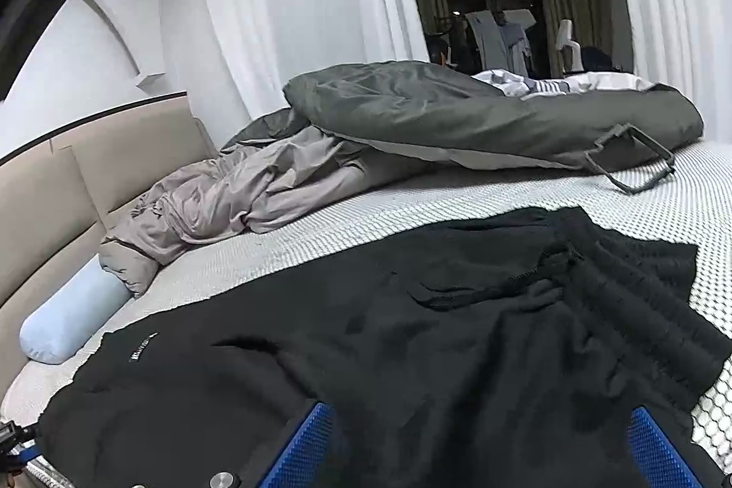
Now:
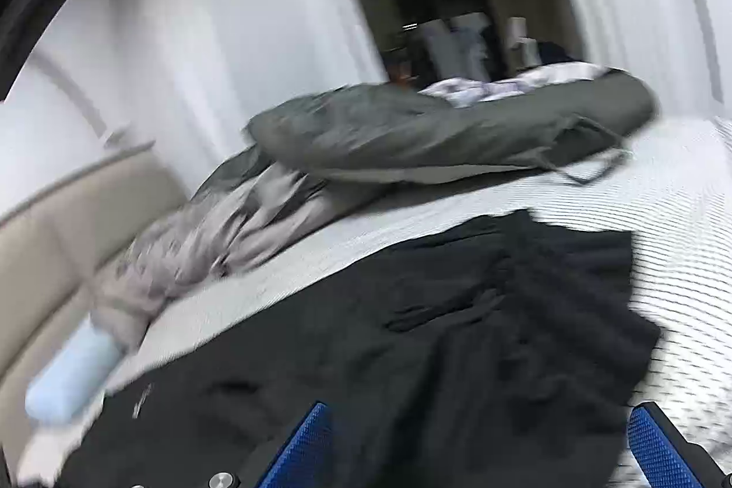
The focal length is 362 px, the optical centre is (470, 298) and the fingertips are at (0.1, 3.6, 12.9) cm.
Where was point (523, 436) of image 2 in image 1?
[585, 434]
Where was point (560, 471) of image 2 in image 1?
[617, 475]
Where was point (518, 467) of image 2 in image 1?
[576, 465]
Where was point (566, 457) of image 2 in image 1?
[618, 460]
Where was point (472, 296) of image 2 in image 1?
[522, 285]
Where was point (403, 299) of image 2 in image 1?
[444, 278]
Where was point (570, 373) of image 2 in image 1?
[636, 375]
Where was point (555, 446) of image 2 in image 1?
[614, 447]
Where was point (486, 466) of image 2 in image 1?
[542, 461]
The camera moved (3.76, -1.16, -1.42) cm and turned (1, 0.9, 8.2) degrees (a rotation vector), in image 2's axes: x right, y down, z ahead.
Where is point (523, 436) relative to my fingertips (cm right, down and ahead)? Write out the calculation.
Match in image 1: (585, 434)
Lens distortion: too large to triangulate
Depth by eye ≈ 19.3 cm
Right of the camera ≈ 3.0 cm
Down from the camera ≈ 7.8 cm
Offset = (right, down, depth) − fingertips = (3.0, 7.8, 19.3) − (0.1, 3.6, 12.9) = (2.9, 4.2, 6.4) cm
Would closing now pinch that exact spot? no
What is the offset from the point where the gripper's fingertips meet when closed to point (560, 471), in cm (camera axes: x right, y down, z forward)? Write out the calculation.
Match in image 1: (617, 475)
Lens distortion: too large to triangulate
Depth by eye ≈ 17.5 cm
Right of the camera ≈ 4.9 cm
Down from the camera ≈ 9.4 cm
Offset = (right, down, depth) − fingertips = (4.9, 9.4, 17.5) − (0.1, 3.6, 12.9) = (4.8, 5.8, 4.6) cm
Would closing now pinch that exact spot? no
